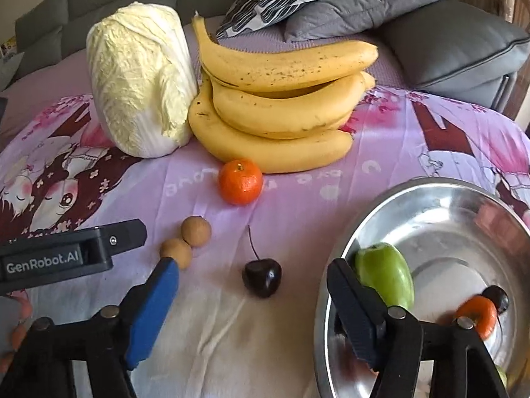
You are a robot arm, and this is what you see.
Suppose the green fruit at pixel (385,274) is centered in the frame; which way should the camera turn to center the dark cherry at pixel (262,277) instead, left or right?
left
A speaker who always confuses left and right asks for 'the right one' of the napa cabbage and the small tangerine at pixel (240,182) in this picture. Which do they actually want, the napa cabbage or the small tangerine at pixel (240,182)?
the napa cabbage
In a frame centered on the small tangerine at pixel (240,182) with image x pointing right, is the x coordinate of the napa cabbage negative or positive?
negative
Relative to the steel bowl at pixel (454,199), is the camera's pointing error a rightward one?
no
